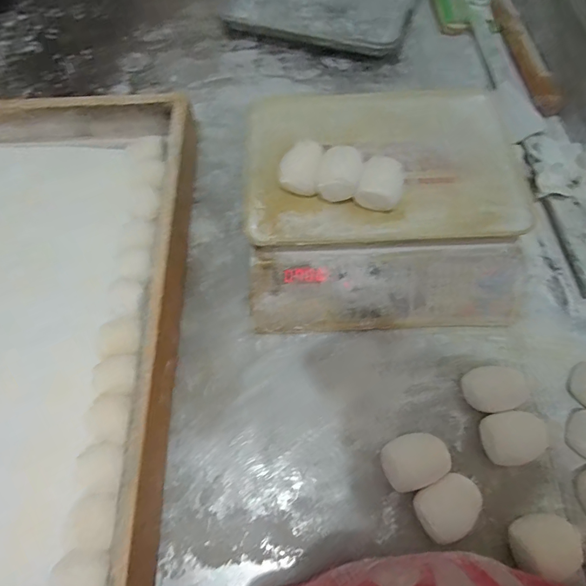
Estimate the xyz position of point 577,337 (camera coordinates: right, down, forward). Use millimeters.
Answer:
(357, 55, 496)

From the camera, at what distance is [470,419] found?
45.0 centimetres

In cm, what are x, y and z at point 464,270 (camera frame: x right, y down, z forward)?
(20.4, -2.7, 47.0)

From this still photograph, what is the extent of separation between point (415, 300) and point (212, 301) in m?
0.26

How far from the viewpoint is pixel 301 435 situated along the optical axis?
0.45 metres

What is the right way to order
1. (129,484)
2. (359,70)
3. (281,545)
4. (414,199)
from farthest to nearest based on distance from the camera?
(359,70) > (414,199) > (281,545) > (129,484)

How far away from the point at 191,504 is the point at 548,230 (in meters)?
0.58

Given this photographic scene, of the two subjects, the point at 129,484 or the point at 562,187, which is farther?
the point at 562,187

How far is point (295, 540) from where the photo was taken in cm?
41.1

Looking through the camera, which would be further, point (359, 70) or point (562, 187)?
point (359, 70)

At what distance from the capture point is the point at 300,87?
70.5 cm

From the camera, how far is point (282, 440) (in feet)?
1.48

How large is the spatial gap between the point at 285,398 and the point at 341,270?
16.6 centimetres

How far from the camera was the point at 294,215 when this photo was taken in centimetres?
46.5

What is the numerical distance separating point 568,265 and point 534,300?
78mm

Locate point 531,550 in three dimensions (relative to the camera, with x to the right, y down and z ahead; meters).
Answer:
(0.231, 0.250, 0.383)

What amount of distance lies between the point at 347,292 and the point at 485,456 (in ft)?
0.77

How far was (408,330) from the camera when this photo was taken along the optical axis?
49.4 centimetres

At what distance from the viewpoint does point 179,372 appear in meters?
0.49

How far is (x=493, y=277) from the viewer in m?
0.47

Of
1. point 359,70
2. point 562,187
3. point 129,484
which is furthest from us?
point 359,70

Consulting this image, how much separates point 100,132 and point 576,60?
777mm
